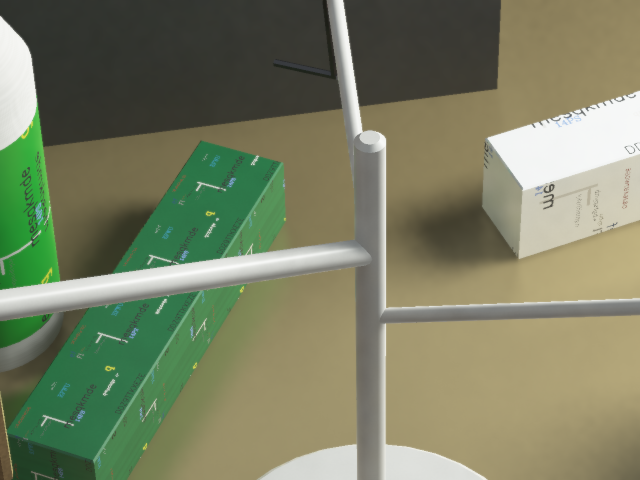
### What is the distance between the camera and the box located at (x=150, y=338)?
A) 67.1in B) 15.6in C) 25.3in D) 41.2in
D)

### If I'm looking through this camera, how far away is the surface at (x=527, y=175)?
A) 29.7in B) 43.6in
B)

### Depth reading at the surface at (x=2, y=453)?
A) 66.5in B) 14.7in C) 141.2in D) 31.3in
D)

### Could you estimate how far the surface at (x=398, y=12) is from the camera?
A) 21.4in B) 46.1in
B)

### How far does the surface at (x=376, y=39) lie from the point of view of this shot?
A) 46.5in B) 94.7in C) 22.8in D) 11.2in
A)

